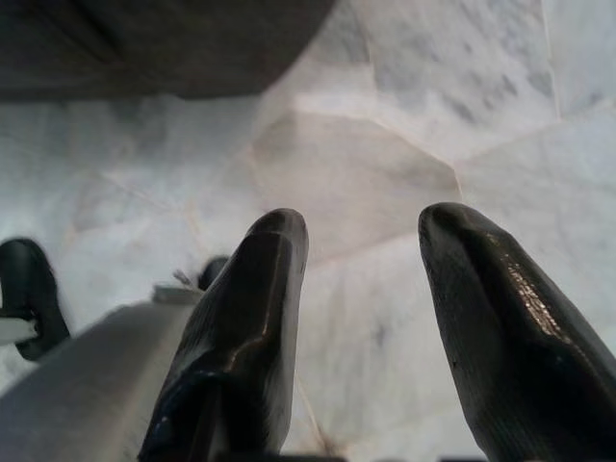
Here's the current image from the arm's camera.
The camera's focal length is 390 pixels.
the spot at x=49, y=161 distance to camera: 0.590 m
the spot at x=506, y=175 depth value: 0.669 m
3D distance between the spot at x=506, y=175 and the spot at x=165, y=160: 0.576 m
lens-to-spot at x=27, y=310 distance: 0.572 m
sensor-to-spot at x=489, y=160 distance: 0.666 m
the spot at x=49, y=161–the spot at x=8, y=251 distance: 0.149 m
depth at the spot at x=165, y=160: 0.608 m
